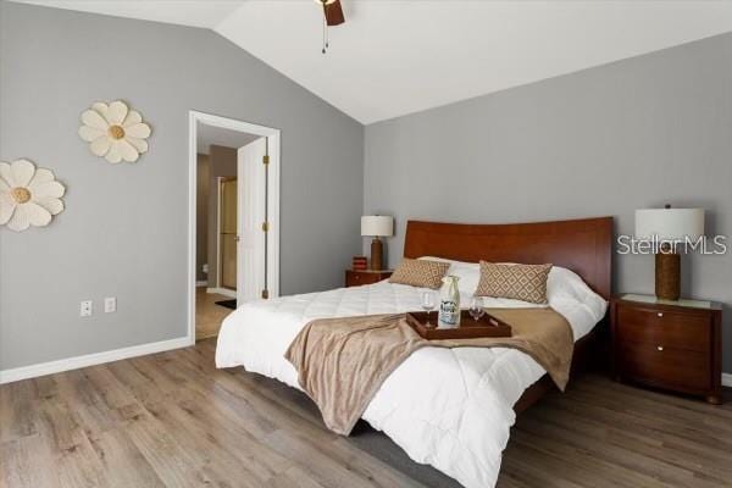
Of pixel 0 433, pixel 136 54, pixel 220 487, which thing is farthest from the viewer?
pixel 136 54

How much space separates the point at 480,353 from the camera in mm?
1763

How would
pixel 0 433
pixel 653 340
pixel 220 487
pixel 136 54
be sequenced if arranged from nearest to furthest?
1. pixel 220 487
2. pixel 0 433
3. pixel 653 340
4. pixel 136 54

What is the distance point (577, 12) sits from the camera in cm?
274

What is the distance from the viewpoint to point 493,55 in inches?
132

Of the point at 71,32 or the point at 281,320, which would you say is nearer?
the point at 281,320

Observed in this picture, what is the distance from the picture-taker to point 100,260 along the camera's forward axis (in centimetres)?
312

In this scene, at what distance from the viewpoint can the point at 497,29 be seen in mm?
3049

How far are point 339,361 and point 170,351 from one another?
84.4 inches

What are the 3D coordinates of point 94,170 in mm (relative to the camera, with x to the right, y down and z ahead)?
(-2151, -585, 3070)

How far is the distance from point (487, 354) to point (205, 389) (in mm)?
1916

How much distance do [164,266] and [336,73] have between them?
257cm

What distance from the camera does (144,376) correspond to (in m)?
2.85

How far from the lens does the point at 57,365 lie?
2.93 metres

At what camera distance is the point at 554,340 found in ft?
7.01

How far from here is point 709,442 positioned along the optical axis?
2.05 metres

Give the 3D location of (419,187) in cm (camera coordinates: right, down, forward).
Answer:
(62, -66, 454)

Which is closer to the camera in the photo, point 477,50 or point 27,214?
point 27,214

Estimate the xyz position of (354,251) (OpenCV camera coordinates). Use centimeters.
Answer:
(-15, 10, 506)

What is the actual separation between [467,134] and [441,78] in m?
0.64

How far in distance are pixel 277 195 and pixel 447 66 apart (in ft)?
7.09

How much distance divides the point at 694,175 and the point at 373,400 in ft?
9.44

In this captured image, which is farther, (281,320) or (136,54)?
(136,54)
